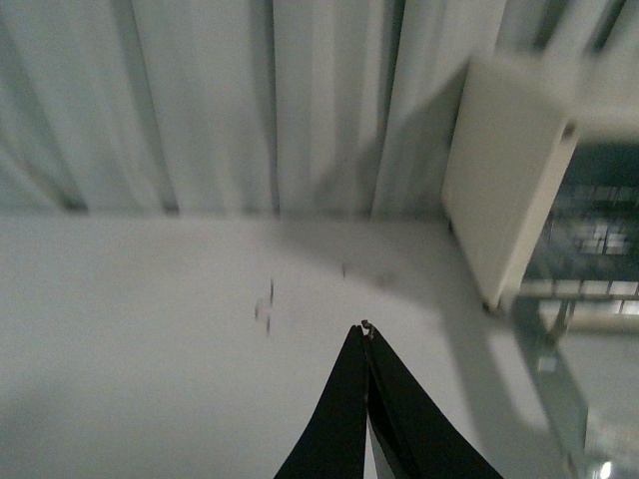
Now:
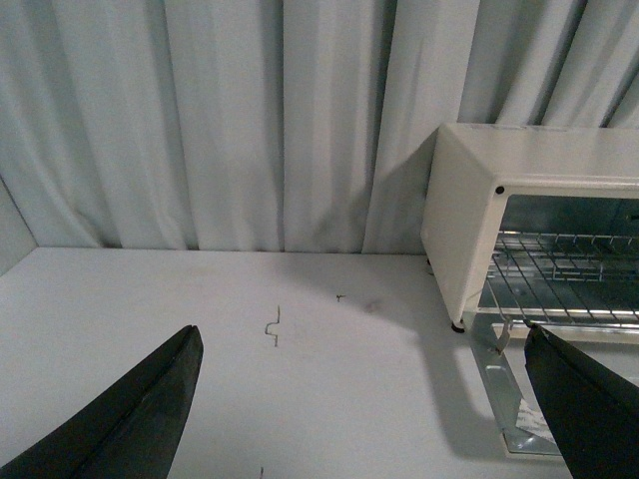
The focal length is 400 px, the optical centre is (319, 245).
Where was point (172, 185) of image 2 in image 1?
[139, 134]
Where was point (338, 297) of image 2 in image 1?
[344, 271]
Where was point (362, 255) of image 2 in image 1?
[372, 219]
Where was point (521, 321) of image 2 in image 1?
[578, 302]
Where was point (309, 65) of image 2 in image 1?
out of view
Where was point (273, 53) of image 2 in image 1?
out of view
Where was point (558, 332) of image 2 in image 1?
[624, 317]
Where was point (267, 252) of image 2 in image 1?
[258, 215]
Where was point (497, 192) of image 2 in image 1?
[565, 133]
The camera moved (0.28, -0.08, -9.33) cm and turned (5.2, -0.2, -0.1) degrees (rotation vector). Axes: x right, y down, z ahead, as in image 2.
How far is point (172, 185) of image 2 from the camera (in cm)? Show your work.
In image 1: (139, 134)
Lens distortion: small
Without the rotation = (139, 134) rotated by (-5.2, 0.2, 0.1) degrees = (145, 172)
Parallax in x = 145 - 172 = -27 px
Pixels from centre = 145 - 319 = -174 px
Depth = (focal length · move right - pixels from centre · move ahead) / parallax = (400 · 0.28 - (-174) · (-9.33)) / (-27) = (112 - 1623.42) / (-27) = -1511.42 / (-27) = 56.0 cm
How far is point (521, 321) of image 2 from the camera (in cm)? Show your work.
In image 1: (578, 302)
Lens distortion: small
Without the rotation = (578, 302) rotated by (-5.2, 0.2, 0.1) degrees = (584, 340)
Parallax in x = 584 - 521 = 63 px
Pixels from centre = 584 - 319 = 265 px
Depth = (focal length · move right - pixels from centre · move ahead) / parallax = (400 · 0.28 - 265 · (-9.33)) / 63 = (112 - (-2472.45)) / 63 = 2584.45 / 63 = 41.0 cm
